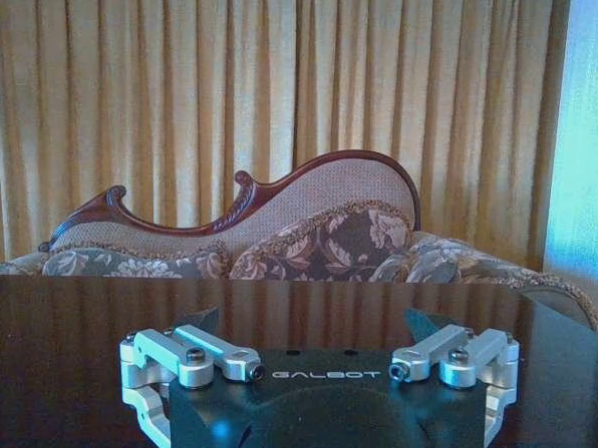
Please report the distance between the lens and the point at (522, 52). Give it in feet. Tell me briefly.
The point at (522, 52) appears at a camera distance of 7.6 feet.
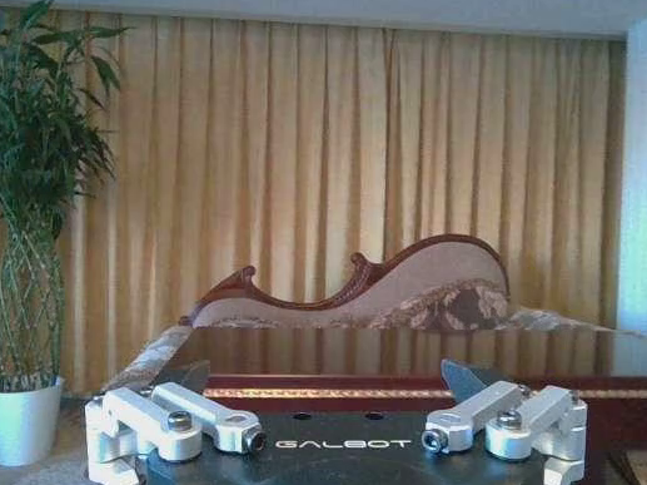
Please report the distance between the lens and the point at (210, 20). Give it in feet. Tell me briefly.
The point at (210, 20) appears at a camera distance of 9.8 feet.
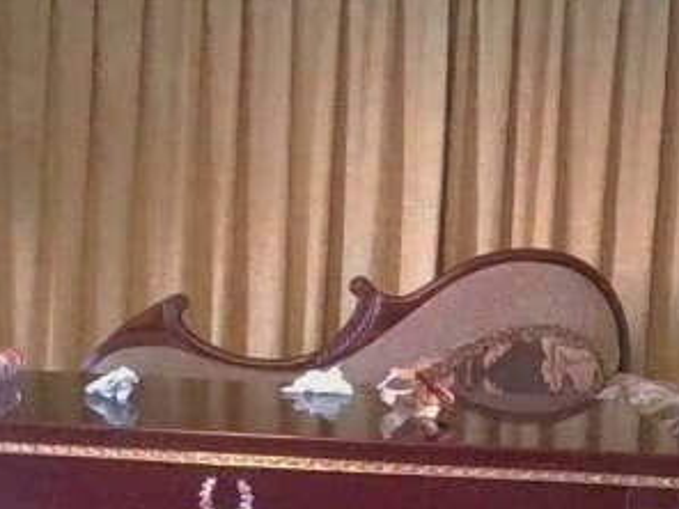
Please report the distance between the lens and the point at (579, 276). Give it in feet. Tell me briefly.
The point at (579, 276) appears at a camera distance of 8.8 feet.
